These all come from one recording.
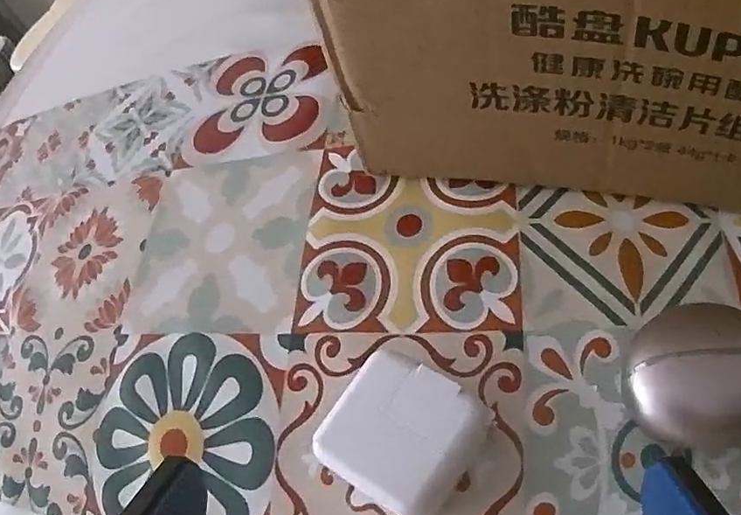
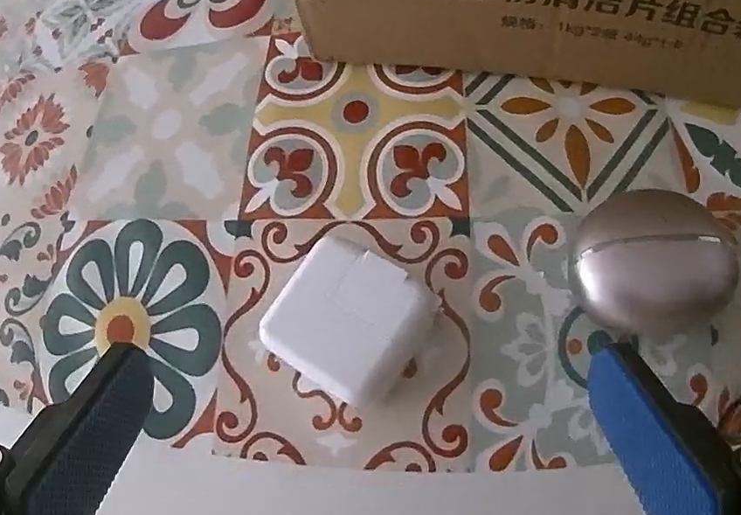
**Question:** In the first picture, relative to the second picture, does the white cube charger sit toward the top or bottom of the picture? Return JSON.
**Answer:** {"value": "bottom"}

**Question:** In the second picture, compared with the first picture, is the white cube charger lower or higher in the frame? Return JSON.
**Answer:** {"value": "higher"}

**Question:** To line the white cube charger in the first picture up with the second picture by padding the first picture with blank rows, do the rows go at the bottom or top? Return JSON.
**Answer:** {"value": "bottom"}

